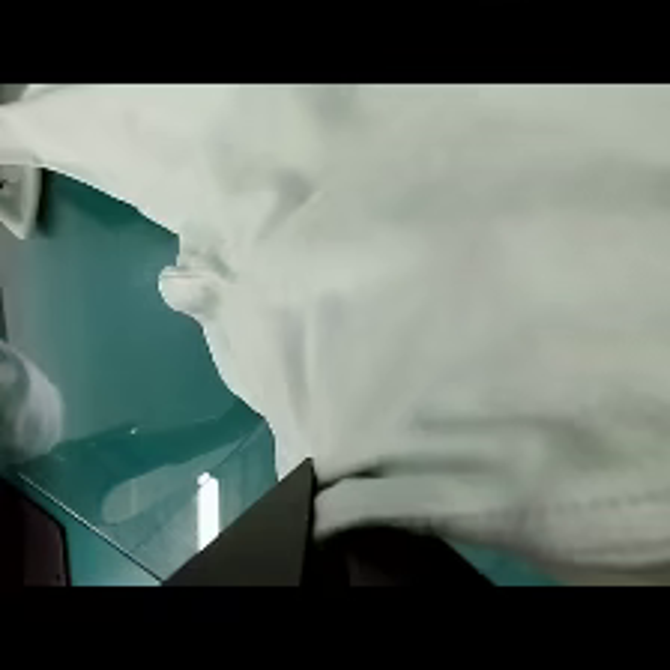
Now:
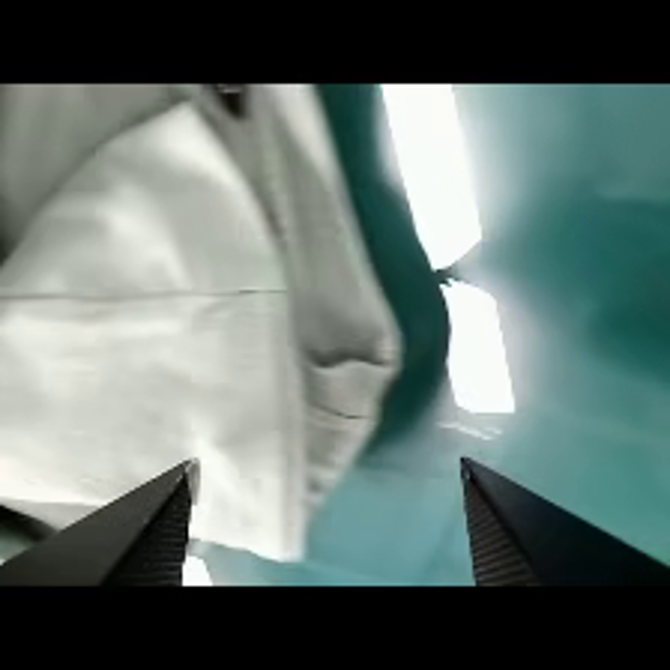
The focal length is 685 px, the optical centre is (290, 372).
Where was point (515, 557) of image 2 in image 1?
on the gripper
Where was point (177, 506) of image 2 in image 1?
on the gripper
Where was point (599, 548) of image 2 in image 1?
on the gripper
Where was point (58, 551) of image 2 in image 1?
on the gripper
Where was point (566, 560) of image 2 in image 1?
on the gripper
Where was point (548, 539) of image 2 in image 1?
on the gripper
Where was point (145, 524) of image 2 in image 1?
on the gripper
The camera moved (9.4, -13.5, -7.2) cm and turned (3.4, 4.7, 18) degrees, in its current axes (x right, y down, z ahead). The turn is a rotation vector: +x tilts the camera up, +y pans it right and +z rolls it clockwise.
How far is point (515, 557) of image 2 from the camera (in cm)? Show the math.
Same point in image 1: it moves with the camera, so can't triangulate
Depth by eye ≈ 13.9 cm
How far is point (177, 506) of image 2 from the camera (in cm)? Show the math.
Same point in image 1: it moves with the camera, so can't triangulate
Depth by eye ≈ 14.9 cm
